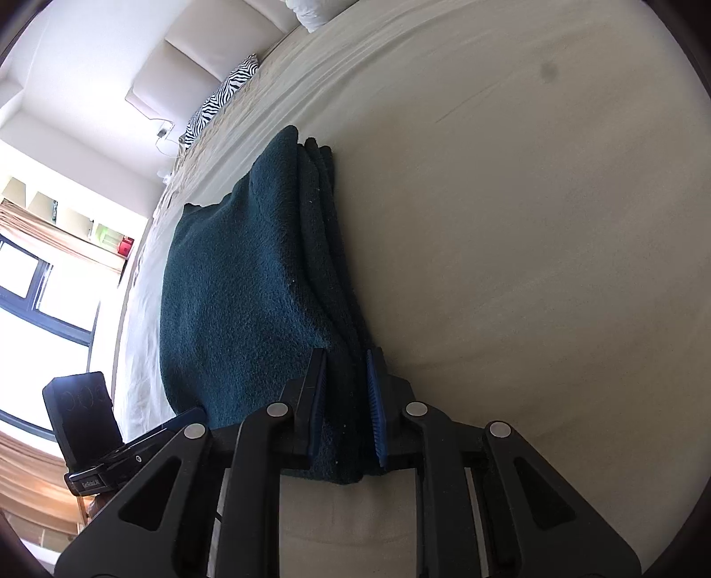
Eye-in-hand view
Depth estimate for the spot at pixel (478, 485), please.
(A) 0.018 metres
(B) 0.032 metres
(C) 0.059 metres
(C) 0.059 metres
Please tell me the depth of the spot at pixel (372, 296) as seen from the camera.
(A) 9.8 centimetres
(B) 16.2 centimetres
(B) 16.2 centimetres
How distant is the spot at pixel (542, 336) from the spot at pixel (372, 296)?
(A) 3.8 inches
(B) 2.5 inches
(A) 3.8 inches
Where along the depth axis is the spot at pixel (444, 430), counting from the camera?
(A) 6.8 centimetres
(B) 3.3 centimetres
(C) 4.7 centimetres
(A) 6.8 centimetres
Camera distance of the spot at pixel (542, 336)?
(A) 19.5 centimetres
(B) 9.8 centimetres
(B) 9.8 centimetres
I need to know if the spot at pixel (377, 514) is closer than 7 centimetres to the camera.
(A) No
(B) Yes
(A) No
